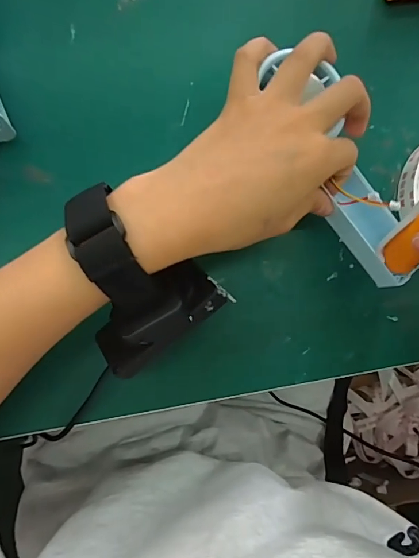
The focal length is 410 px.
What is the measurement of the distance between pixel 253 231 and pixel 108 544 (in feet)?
0.662

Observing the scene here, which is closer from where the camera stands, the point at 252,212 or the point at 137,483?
the point at 252,212

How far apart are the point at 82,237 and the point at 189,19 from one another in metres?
0.192

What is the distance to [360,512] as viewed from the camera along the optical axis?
292mm

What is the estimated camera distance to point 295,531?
237 millimetres

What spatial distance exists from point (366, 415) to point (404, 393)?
3.61 inches

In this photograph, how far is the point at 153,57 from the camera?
279 mm

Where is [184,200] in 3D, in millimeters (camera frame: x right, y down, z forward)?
(-11, -36, 188)

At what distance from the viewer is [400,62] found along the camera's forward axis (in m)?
0.302

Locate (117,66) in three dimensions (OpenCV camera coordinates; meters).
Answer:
(-0.059, -0.138, 0.275)

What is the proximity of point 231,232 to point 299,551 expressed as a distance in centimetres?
16.7

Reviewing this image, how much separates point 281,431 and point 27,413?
26.8 centimetres

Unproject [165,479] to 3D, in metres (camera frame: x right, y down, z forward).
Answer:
(-0.031, 0.147, 0.297)

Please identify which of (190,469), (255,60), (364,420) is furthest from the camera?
(364,420)

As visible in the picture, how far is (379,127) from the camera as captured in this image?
29.6 centimetres

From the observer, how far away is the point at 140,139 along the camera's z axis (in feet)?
0.899

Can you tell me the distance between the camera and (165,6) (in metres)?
0.283

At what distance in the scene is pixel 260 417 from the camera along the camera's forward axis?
16.16 inches

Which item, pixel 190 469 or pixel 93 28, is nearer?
pixel 93 28

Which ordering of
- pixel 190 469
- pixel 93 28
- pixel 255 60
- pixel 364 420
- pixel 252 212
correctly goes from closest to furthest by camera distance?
pixel 252 212, pixel 255 60, pixel 93 28, pixel 190 469, pixel 364 420

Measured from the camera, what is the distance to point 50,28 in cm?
27.1

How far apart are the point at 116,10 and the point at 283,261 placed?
19.8cm

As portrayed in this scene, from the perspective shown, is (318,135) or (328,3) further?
(328,3)
